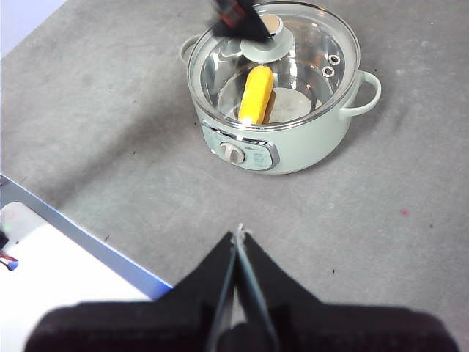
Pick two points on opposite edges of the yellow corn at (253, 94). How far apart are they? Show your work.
Physical size ≈ 4.3 cm
Edges: (244, 92), (270, 98)
Size in pixels = √((270 - 244)² + (98 - 92)²) = 27 px
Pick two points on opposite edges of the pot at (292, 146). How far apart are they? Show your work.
Physical size ≈ 23.1 cm
Edges: (194, 105), (360, 54)
Size in pixels = √((360 - 194)² + (105 - 54)²) = 174 px
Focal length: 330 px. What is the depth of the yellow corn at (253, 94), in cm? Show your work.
Distance = focal length × physical size / size in pixels = 330 × 4.3 / 27 = 52.6 cm
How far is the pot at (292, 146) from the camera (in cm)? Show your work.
Distance = focal length × physical size / size in pixels = 330 × 23.1 / 174 = 43.8 cm
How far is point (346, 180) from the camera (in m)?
0.51
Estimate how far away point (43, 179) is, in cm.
59.8
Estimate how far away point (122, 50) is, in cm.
72.9
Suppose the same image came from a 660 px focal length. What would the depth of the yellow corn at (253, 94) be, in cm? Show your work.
Distance = focal length × physical size / size in pixels = 660 × 4.3 / 27 = 105.1 cm
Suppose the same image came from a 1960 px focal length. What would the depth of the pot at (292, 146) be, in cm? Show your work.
Distance = focal length × physical size / size in pixels = 1960 × 23.1 / 174 = 260.2 cm
